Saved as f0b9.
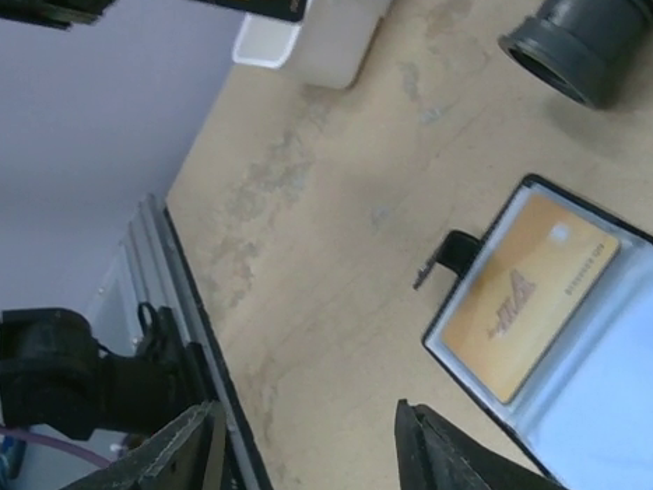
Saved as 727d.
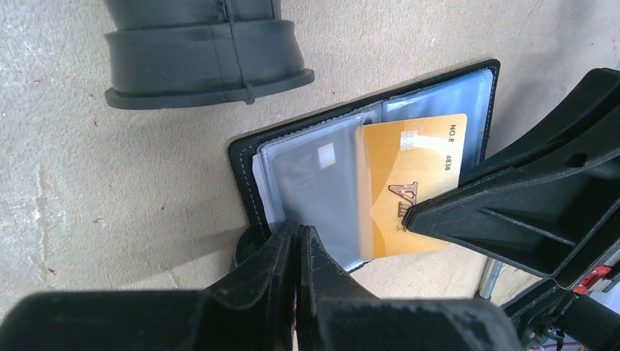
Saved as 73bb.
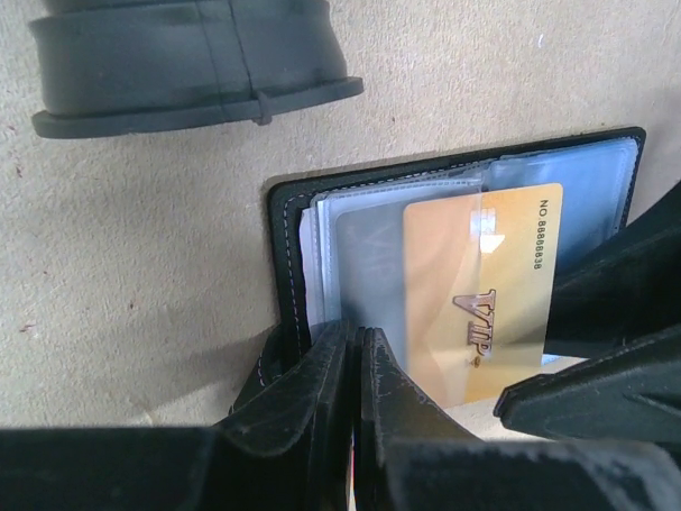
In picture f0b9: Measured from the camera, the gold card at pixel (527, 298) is 10.8 inches away.
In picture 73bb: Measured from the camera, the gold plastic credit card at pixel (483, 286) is 6.3 inches away.
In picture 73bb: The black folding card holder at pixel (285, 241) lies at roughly 5.2 inches from the camera.
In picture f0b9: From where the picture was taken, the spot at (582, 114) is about 11.4 inches away.
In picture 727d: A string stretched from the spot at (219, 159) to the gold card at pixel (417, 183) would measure 3.9 inches.
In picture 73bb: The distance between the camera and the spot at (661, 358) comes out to 4.9 inches.
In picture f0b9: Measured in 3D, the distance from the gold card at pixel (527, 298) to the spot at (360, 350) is 4.8 inches.
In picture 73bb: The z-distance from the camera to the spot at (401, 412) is 3.1 inches.
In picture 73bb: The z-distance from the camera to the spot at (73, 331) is 4.8 inches.
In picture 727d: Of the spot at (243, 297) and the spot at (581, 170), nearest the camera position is the spot at (243, 297).
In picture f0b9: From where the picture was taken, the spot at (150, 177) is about 28.5 inches away.
